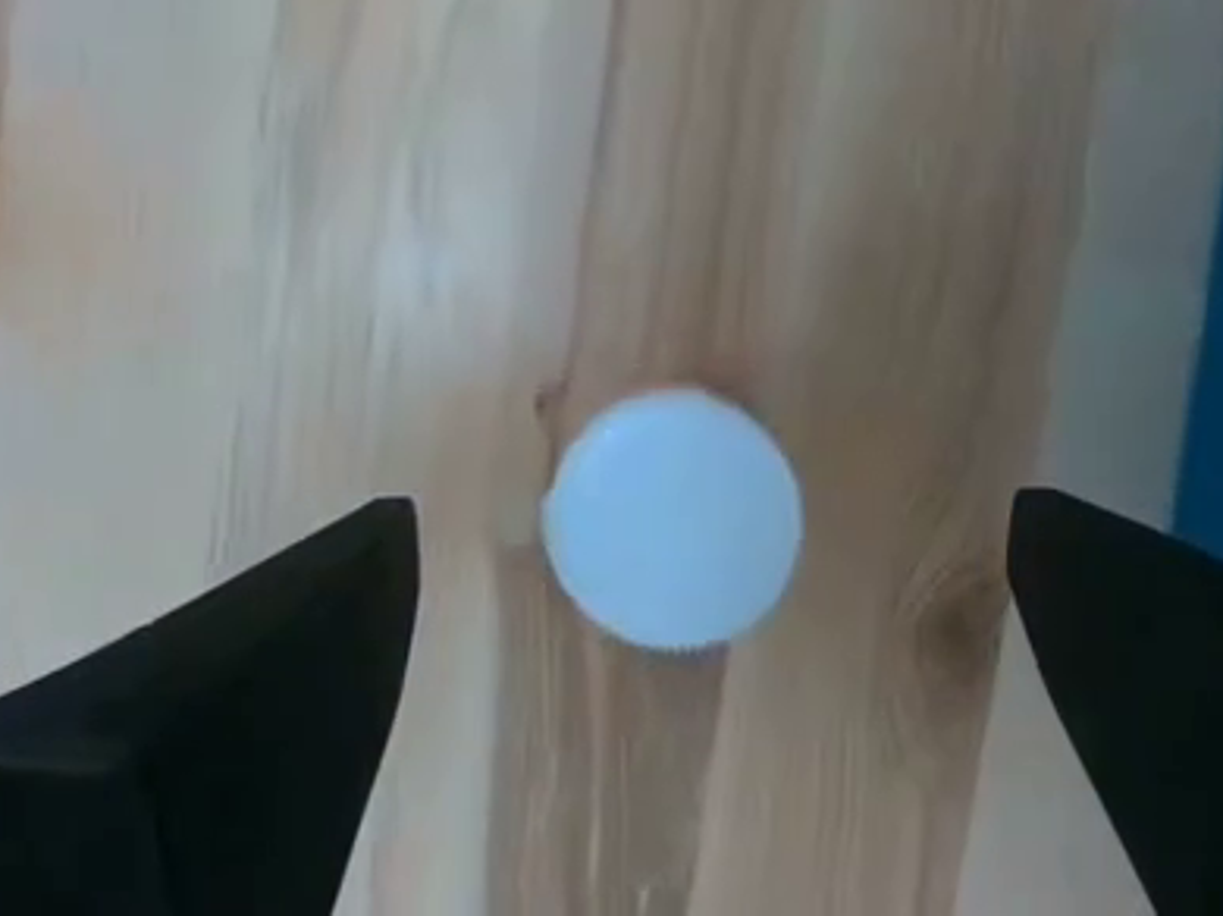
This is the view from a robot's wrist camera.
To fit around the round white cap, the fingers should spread 0.026 metres.
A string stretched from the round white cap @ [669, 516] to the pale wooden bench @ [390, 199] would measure 0.085 metres.
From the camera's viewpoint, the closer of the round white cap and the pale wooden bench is the round white cap.
